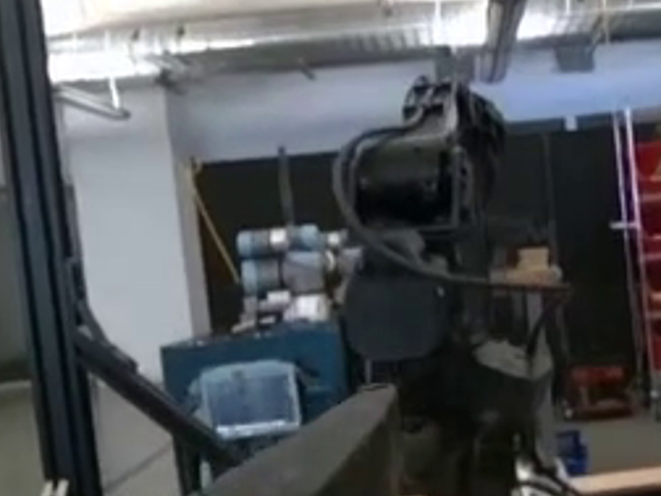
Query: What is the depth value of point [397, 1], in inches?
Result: 196.3 in
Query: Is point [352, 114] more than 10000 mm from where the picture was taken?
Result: nope
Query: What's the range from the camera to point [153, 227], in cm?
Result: 533.0 cm
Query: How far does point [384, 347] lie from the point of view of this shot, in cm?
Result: 51.5 cm
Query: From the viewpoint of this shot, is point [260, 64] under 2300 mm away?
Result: nope
